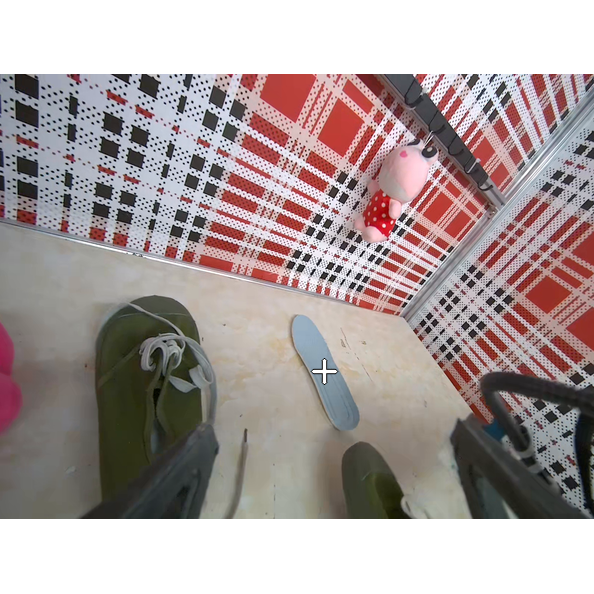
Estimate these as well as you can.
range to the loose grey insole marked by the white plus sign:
46cm.
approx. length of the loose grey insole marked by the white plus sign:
23cm.
